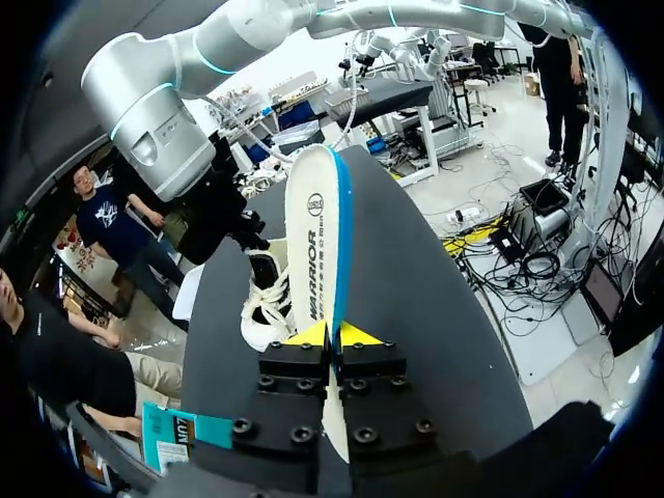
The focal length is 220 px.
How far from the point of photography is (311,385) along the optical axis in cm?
6.7

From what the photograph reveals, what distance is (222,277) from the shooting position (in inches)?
23.89

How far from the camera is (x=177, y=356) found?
1.631m

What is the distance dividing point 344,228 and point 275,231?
21.36 inches

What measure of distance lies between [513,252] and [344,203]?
1.153 m

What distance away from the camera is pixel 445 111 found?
4.884 ft

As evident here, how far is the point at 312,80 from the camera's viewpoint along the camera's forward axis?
11.059 ft

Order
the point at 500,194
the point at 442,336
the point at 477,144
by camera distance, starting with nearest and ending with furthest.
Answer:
1. the point at 442,336
2. the point at 500,194
3. the point at 477,144

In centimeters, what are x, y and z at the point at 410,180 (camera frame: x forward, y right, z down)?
(163.4, 60.9, -52.2)

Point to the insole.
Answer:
(316, 228)

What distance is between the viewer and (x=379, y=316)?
334mm

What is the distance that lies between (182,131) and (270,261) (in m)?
0.245

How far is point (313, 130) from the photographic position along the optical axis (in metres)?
1.478

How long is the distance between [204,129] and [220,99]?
0.707 m

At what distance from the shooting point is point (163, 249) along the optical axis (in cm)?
153.2

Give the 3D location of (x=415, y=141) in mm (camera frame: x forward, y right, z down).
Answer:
(1780, 754, -961)

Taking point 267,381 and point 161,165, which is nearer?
point 267,381

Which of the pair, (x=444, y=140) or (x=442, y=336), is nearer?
(x=442, y=336)
